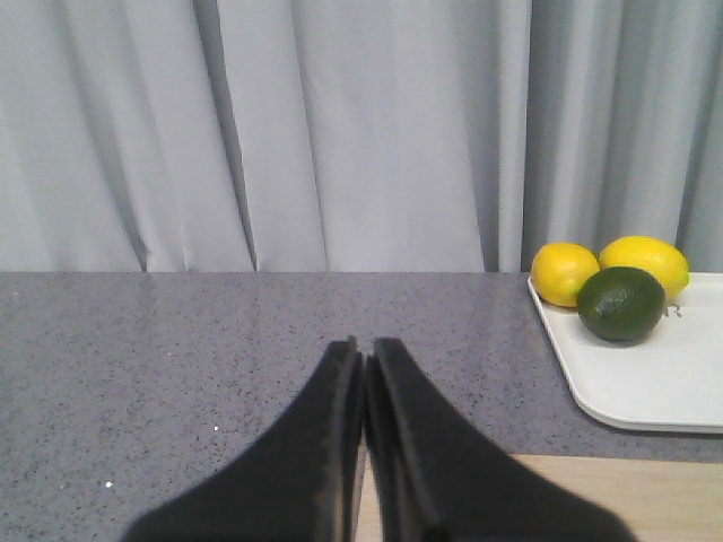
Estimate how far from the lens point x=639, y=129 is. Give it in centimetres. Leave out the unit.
63.0
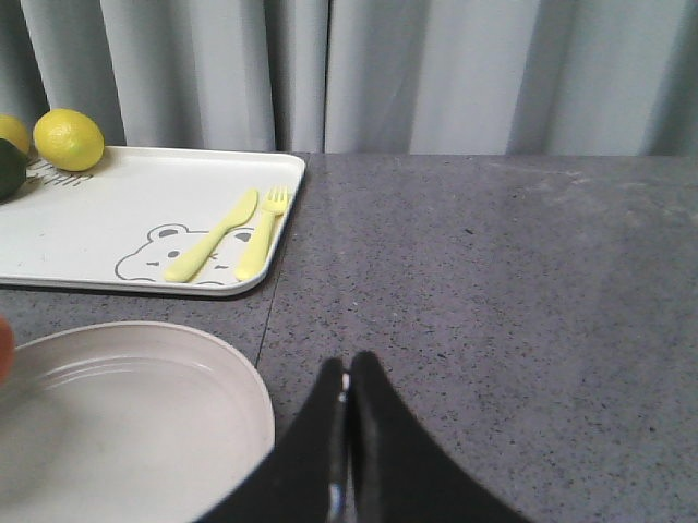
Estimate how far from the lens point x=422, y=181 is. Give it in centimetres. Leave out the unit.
60.5
